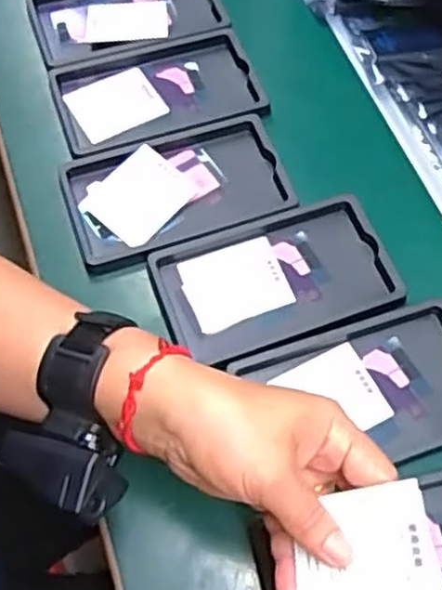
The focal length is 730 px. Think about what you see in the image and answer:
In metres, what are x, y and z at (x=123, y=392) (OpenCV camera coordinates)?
(-0.047, 0.047, 0.364)

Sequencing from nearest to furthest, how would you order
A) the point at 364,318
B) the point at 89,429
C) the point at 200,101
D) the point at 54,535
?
the point at 89,429 → the point at 364,318 → the point at 200,101 → the point at 54,535

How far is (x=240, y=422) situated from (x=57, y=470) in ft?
0.336

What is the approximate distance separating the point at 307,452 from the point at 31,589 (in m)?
0.344

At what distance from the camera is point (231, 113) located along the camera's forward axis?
0.568 m

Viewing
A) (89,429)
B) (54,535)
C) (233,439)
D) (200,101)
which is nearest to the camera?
(233,439)

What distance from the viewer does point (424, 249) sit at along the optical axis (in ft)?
1.753

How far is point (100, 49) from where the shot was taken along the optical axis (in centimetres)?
59.7

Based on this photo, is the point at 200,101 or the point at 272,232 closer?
the point at 272,232

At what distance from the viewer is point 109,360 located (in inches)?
14.60

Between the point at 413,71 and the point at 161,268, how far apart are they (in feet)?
0.900

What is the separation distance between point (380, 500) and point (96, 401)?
5.78 inches

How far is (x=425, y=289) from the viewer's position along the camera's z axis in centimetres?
51.7

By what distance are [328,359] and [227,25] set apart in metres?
0.307

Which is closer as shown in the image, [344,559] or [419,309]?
[344,559]

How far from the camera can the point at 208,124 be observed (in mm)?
556

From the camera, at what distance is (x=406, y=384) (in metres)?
0.479

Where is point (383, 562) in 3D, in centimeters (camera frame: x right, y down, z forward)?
(7.4, 12.0, 33.7)

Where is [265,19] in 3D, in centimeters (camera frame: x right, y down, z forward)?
(4.2, -25.8, 66.1)

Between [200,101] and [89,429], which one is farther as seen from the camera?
[200,101]

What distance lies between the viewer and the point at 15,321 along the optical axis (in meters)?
0.396

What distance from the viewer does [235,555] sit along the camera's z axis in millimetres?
441

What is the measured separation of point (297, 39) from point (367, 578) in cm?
46.5
